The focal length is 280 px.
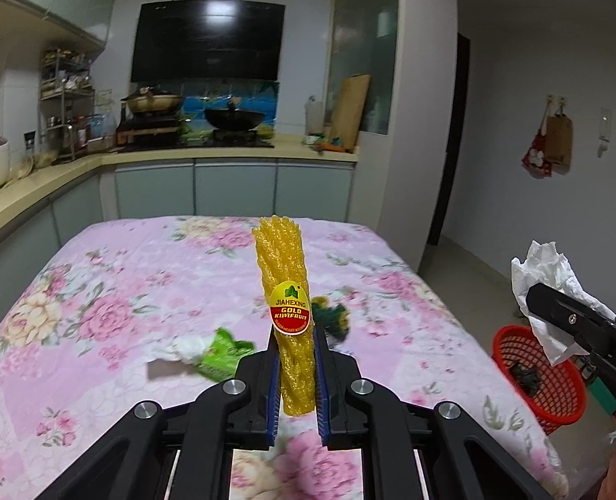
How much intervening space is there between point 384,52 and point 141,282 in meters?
1.25

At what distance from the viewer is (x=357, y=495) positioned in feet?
0.48

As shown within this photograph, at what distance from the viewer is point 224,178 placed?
1162 mm

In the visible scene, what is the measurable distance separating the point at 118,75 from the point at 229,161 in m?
0.99

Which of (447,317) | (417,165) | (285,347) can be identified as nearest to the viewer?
(285,347)

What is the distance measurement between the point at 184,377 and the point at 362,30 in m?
1.60

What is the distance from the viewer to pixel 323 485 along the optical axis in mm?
153

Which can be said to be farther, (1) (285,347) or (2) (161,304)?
(2) (161,304)

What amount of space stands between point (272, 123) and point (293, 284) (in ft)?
5.72

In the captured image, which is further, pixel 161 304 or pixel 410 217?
pixel 410 217

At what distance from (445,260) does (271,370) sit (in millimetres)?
2451

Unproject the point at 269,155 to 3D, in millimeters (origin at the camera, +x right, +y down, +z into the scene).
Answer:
(-165, -417, 1191)

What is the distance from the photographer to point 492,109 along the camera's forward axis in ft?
5.78

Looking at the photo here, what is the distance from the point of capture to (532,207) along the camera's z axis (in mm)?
1587

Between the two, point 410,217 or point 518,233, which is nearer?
point 410,217

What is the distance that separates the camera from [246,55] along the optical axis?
4.273ft

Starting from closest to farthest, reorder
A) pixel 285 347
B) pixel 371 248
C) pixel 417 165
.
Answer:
1. pixel 285 347
2. pixel 371 248
3. pixel 417 165

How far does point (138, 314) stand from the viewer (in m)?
0.29

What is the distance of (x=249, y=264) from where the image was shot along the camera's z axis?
0.43 metres

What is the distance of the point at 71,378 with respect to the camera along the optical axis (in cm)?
18.8

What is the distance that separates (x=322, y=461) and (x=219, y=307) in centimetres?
22.1

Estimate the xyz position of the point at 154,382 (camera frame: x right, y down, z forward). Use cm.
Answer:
(-14.4, 12.4, 21.7)

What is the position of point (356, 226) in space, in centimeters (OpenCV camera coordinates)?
(11.3, -5.5, 65.5)
